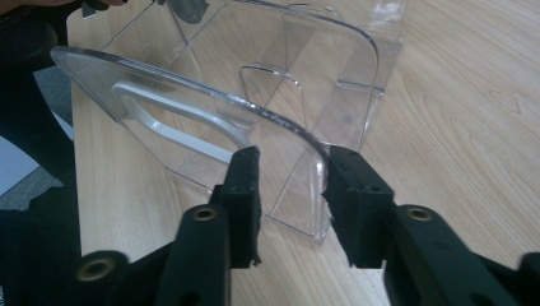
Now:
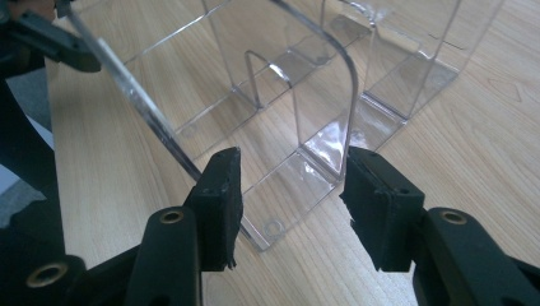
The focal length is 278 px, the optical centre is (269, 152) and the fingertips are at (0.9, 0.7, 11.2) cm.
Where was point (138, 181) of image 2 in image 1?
[149, 172]
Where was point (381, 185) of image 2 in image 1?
[354, 183]
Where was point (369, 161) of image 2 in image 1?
[348, 160]
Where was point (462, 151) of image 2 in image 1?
[458, 158]
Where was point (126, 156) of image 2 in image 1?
[139, 148]
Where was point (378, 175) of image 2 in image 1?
[354, 173]
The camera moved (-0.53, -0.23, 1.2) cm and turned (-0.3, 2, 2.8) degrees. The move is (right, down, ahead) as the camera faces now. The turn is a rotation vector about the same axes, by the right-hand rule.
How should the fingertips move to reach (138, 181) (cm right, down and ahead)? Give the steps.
In image 1: (149, 172)
Lens distortion: small
Corrected for the turn = (149, 172) rotated by (0.3, -2, -2.8) degrees = (138, 177)
Shift in y = 177 - 181 = -4 px, too small to triangulate
Estimated depth ≈ 24.1 cm
Right of the camera = (x - centre x) · depth / focal length = (138 - 269) · 24.1 / 278 = -11.4 cm
Down from the camera = (y - centre y) · depth / focal length = (181 - 152) · 24.1 / 278 = 2.5 cm
Offset = (right, down, depth) - fingertips = (-11.4, 2.5, 24.1) - (0.9, 0.7, 11.2) = (-12.3, 1.8, 12.9) cm
Between the fingers? no
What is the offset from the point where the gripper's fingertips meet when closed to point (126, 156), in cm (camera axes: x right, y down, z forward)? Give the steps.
In image 1: (139, 148)
Lens distortion: small
Corrected for the turn = (139, 148) rotated by (0.3, -2, -2.8) degrees = (127, 153)
Shift in y = 153 - 156 = -3 px, too small to triangulate
Estimated depth ≈ 25.8 cm
Right of the camera = (x - centre x) · depth / focal length = (126 - 269) · 25.8 / 278 = -13.3 cm
Down from the camera = (y - centre y) · depth / focal length = (156 - 152) · 25.8 / 278 = 0.4 cm
Offset = (right, down, depth) - fingertips = (-13.3, 0.4, 25.8) - (0.9, 0.7, 11.2) = (-14.2, -0.3, 14.6) cm
Between the fingers? no
